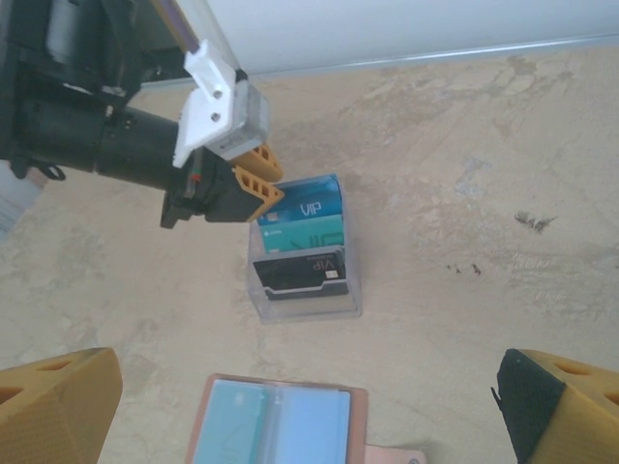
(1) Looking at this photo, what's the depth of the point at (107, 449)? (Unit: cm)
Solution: 37.6 cm.
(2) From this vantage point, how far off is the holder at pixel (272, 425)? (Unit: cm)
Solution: 33.4 cm.
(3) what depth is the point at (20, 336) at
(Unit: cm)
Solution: 50.3 cm.
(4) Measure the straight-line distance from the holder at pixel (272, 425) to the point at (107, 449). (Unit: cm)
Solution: 17.9 cm.
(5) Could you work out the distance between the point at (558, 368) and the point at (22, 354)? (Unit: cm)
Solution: 59.6 cm.
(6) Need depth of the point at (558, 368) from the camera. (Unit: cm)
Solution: 7.9 cm.
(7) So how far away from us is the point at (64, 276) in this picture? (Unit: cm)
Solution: 54.4 cm.
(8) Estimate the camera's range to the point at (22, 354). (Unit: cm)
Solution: 48.4 cm.
